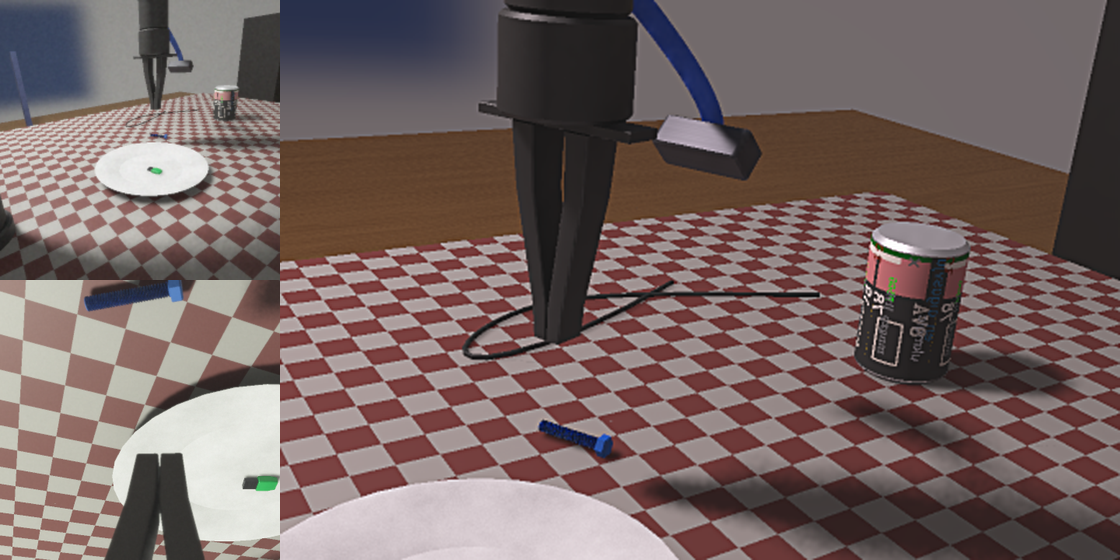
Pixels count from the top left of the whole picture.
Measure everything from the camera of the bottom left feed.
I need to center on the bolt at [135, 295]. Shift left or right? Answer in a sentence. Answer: With the gripper as reference, the bolt at [135, 295] sits to the left.
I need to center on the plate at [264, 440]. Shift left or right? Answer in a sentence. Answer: With the gripper as reference, the plate at [264, 440] sits to the right.
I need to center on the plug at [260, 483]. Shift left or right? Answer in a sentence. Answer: With the gripper as reference, the plug at [260, 483] sits to the right.
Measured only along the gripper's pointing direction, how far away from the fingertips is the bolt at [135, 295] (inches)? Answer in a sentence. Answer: To be level with the bolt at [135, 295], the gripper must still advance 3.2 inches.
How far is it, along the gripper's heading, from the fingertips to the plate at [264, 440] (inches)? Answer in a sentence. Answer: Along where the gripper points, the separation between its tips and the plate at [264, 440] is 3.6 inches.
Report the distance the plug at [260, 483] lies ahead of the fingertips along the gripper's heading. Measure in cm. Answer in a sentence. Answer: In the gripper's forward direction, the gap from the tips to the plug at [260, 483] measures 8.6 centimeters.
